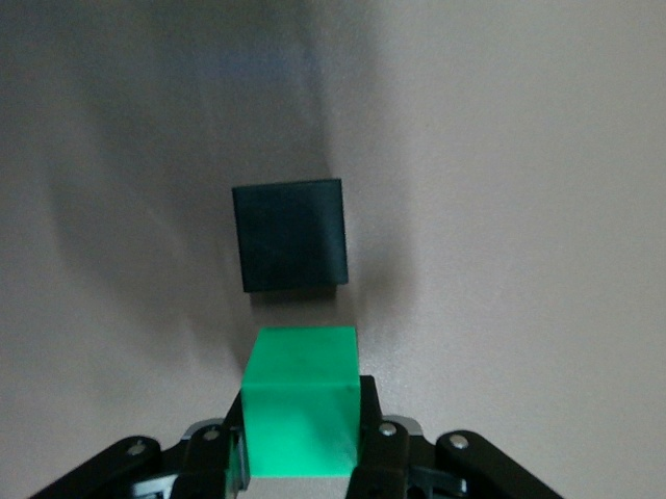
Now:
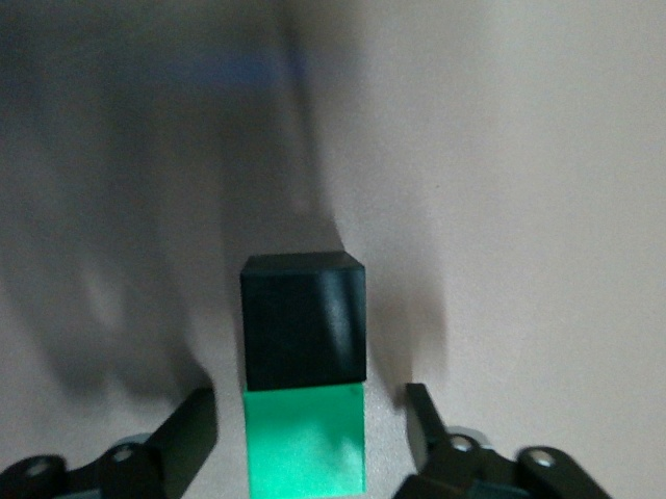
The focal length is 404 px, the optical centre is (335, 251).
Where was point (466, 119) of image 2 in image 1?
[456, 59]
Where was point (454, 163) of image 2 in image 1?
[443, 102]
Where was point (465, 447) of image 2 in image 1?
on the gripper
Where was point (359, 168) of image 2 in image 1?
[352, 106]
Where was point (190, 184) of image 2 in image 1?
[198, 118]
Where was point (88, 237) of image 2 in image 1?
[109, 165]
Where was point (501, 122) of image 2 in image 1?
[489, 63]
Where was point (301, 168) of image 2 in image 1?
[298, 105]
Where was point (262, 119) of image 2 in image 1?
[263, 58]
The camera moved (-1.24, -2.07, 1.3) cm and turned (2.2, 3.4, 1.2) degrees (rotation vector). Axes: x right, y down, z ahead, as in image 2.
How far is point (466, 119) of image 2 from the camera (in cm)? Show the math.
Same point in image 1: (456, 59)
Lens distortion: small
Without the rotation = (456, 59) rotated by (-2.2, -3.4, -1.2) degrees = (425, 78)
Parallax in x = 425 − 466 = -41 px
Pixels from centre = 425 − 335 = 90 px
Depth = (focal length × move right − pixels from centre × move ahead) / parallax = (404 × (-1.24) − 90 × 1.3) / (-41) = (-500.96 − 117) / (-41) = -617.96 / (-41) = 15.1 cm
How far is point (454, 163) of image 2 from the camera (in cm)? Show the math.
Same point in image 1: (443, 102)
Lens distortion: small
Without the rotation = (443, 102) rotated by (-2.2, -3.4, -1.2) degrees = (414, 119)
Parallax in y = 119 − 163 = -44 px
Pixels from centre = 119 − 251 = -132 px
Depth = (focal length × move down − pixels from centre × move ahead) / parallax = (404 × (-2.07) − (-132) × 1.3) / (-44) = (-836.28 − (-171.6)) / (-44) = -664.68 / (-44) = 15.1 cm
